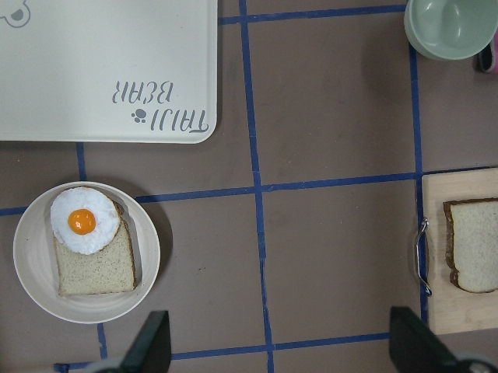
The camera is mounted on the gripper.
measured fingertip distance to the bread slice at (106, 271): 41 cm
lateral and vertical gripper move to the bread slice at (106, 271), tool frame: 21 cm to the left and 10 cm down
